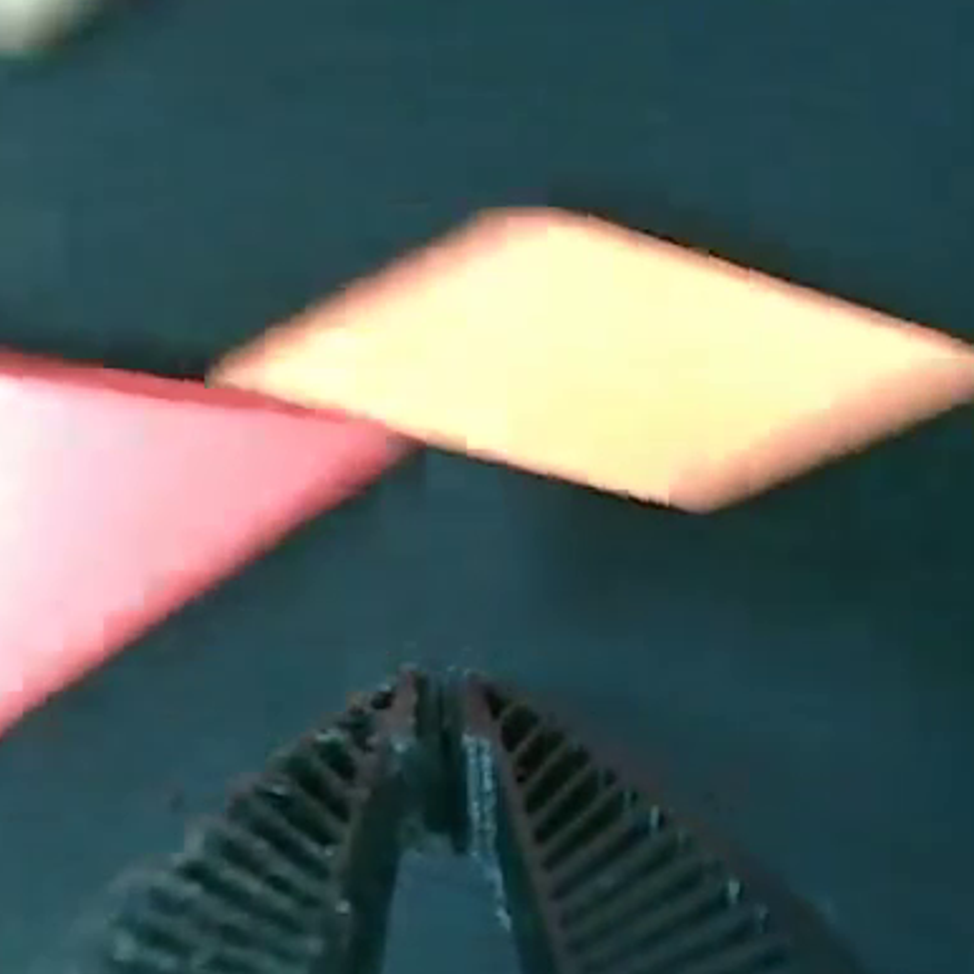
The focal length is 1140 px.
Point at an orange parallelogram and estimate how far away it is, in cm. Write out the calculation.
Location: (561, 344)
Edge pixels: (583, 483), (651, 237)
Size in the image = √((651 − 583)² + (483 − 237)²) = 255 px
Physical size ≈ 2.9 cm
Depth = focal length × physical size / size in the image = 1140 × 2.9 / 255 = 13.0 cm
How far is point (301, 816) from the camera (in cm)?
10.4
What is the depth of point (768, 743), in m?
0.148
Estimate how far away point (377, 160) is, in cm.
12.3
